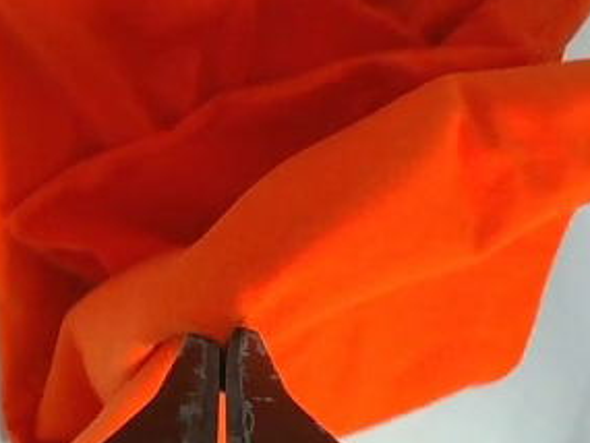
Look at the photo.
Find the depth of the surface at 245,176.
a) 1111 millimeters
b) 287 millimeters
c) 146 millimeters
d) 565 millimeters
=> b
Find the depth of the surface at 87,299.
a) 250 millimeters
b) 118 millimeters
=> a
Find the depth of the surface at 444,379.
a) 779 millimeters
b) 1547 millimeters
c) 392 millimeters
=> c
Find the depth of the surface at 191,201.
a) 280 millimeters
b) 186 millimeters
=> a
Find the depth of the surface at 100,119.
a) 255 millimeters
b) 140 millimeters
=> a
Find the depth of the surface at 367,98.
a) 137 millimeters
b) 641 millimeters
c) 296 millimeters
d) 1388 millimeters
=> c
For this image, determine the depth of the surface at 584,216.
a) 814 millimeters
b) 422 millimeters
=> b
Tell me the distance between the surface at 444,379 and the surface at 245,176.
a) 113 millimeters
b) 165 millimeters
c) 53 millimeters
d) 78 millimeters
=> b
